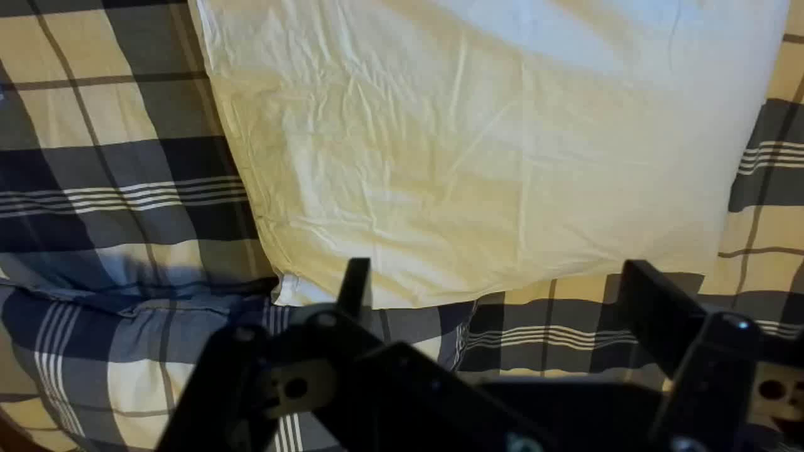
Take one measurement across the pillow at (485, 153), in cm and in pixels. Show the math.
Actual span ≈ 61.4 cm
Endpoints: (233, 153), (741, 153)
Span in pixels = 741 − 233 = 508 px
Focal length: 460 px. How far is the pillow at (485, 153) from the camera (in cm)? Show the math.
Depth = focal length × actual span ÷ span in pixels = 460 × 61.4 ÷ 508 = 55.6 cm
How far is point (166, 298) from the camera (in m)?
0.69
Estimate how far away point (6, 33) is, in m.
0.56
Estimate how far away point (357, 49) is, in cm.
48.9
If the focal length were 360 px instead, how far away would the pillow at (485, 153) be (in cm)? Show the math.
Depth = focal length × actual span ÷ span in pixels = 360 × 61.4 ÷ 508 = 43.5 cm
